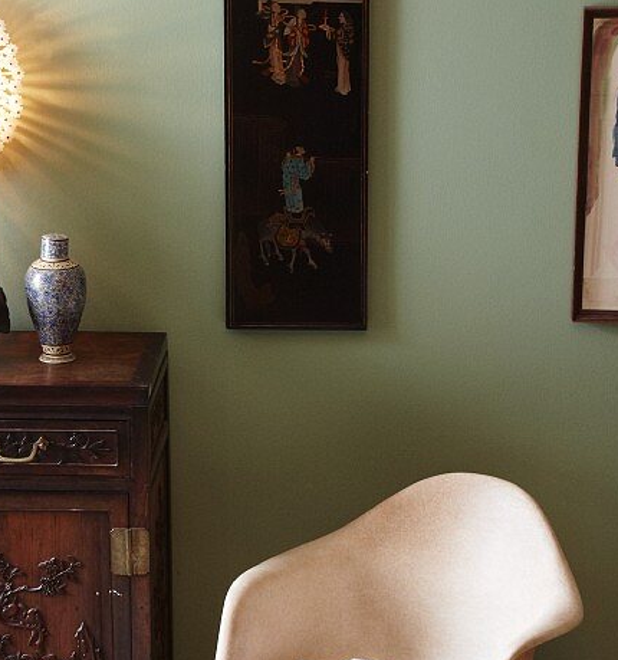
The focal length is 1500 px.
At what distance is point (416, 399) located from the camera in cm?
360

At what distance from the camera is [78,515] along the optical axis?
3.14 m

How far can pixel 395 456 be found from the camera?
11.9 feet

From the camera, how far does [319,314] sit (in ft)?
11.5

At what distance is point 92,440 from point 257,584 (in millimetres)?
485

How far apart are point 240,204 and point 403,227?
1.25 ft

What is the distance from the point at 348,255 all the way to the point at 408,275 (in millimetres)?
154

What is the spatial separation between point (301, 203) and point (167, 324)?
1.40ft

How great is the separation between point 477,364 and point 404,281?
0.27 meters

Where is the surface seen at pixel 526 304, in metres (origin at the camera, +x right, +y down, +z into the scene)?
(0.50, -0.06, 3.56)

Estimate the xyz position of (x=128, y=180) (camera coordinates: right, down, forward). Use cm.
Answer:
(-42, -35, 345)

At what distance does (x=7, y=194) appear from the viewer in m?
3.44

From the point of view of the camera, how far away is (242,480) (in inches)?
143

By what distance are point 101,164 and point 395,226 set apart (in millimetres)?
697

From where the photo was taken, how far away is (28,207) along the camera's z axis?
11.3 ft

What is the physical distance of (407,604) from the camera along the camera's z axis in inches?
135

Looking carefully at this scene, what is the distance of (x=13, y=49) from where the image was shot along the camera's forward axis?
3.31 metres

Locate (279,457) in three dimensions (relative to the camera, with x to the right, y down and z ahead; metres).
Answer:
(-0.07, 0.30, 3.62)
